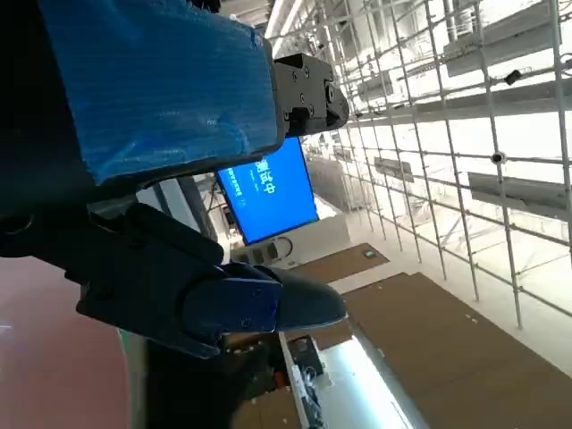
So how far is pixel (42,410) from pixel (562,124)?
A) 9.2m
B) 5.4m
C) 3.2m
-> C
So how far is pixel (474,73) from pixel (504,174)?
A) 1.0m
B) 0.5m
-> A
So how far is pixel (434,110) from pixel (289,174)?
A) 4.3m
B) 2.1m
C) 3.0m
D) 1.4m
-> C
